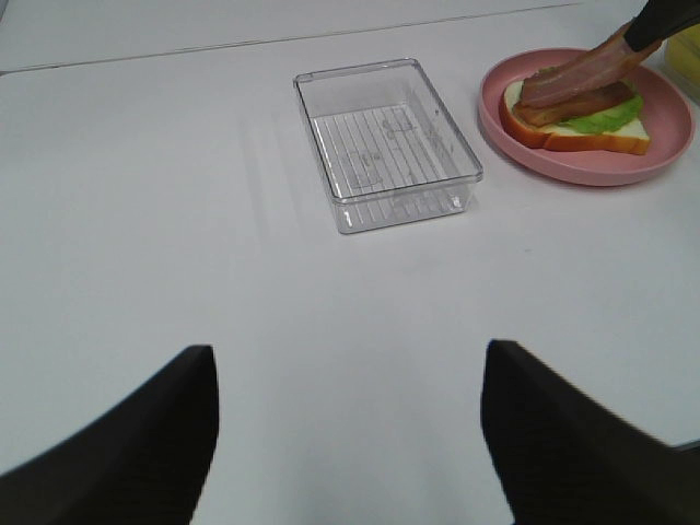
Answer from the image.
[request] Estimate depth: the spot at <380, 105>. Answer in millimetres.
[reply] Estimated at 602 mm.
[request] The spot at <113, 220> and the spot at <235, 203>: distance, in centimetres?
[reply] They're about 10.9 cm apart.
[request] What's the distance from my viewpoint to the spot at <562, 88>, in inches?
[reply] The spot at <562, 88> sits about 20.7 in away.
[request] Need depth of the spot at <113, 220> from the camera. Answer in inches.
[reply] It's roughly 19.3 in from the lens.
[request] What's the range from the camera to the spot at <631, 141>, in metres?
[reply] I'd estimate 0.533 m.
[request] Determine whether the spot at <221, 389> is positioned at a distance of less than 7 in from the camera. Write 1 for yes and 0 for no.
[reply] 0
